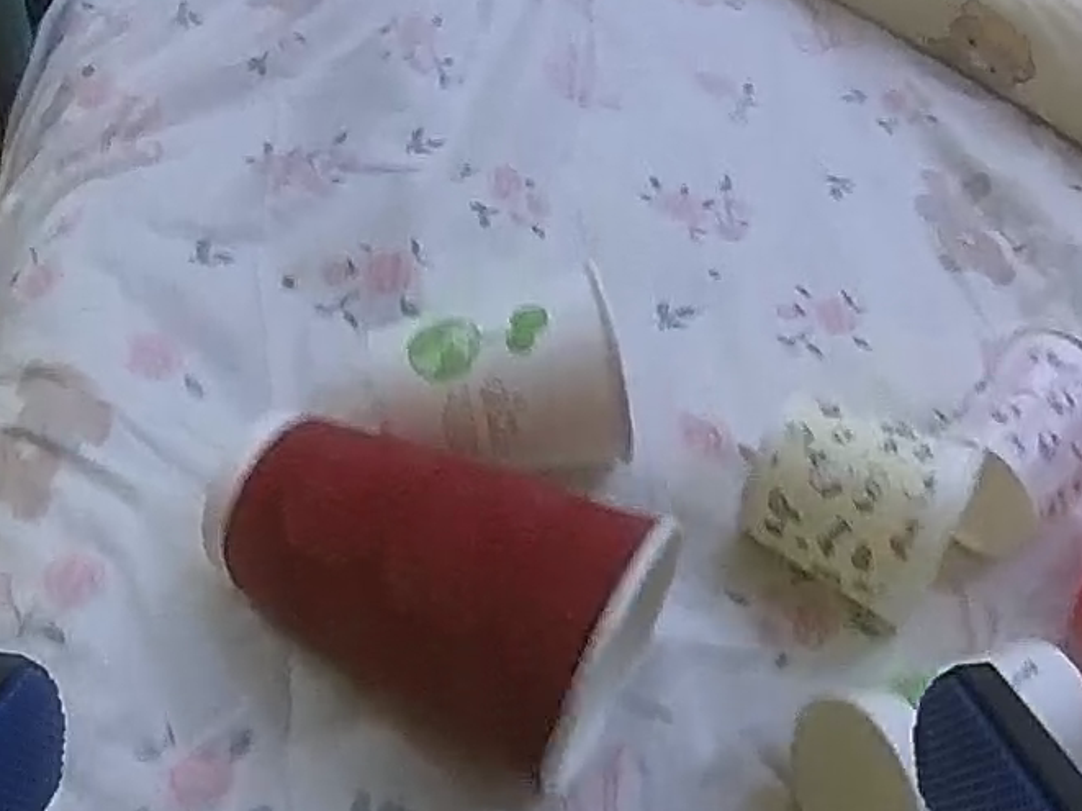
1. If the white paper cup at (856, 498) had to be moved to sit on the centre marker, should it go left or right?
left
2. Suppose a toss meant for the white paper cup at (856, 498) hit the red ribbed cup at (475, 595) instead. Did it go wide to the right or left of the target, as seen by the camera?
left
